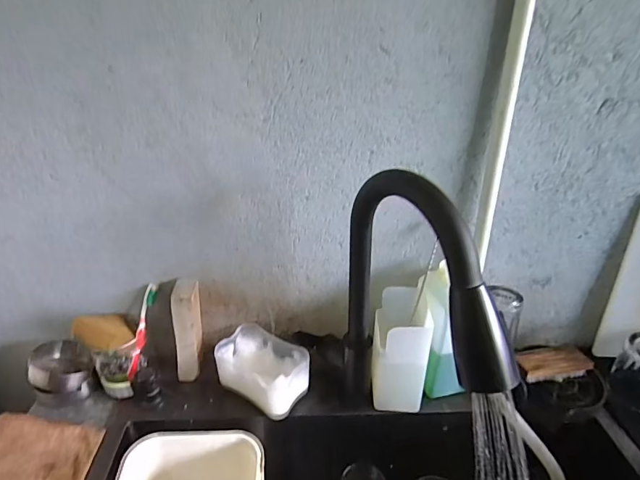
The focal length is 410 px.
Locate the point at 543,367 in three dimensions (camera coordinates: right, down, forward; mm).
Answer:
(345, 197, 651)

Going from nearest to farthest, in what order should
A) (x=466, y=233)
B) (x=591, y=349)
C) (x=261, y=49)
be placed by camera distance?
(x=466, y=233), (x=261, y=49), (x=591, y=349)

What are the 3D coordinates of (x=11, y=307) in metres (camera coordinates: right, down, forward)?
(-0.527, 0.114, 0.668)

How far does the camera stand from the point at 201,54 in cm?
48.9

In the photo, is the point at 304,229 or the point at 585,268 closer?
the point at 304,229

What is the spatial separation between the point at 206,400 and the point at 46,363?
277mm

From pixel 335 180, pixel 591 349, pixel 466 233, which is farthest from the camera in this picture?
pixel 591 349

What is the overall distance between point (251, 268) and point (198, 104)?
25.7 centimetres

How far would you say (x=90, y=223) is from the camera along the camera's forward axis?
0.595 meters

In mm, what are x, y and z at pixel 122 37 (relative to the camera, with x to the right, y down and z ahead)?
(-237, -242, 474)

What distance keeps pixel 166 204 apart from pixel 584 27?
58.3 centimetres

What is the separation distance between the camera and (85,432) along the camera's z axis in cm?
57.9

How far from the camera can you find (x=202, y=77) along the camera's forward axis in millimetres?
502

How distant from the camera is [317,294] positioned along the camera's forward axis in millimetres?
677

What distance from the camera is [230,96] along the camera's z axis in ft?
1.692

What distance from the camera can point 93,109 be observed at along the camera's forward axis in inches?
20.18

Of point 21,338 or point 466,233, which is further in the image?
point 21,338

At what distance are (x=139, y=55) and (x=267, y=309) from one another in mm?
417

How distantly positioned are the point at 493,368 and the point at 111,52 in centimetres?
54.1

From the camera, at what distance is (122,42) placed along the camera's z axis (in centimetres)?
47.7

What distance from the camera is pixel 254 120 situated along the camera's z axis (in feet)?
1.748

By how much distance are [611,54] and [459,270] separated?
15.37 inches

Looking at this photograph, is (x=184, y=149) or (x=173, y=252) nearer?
(x=184, y=149)
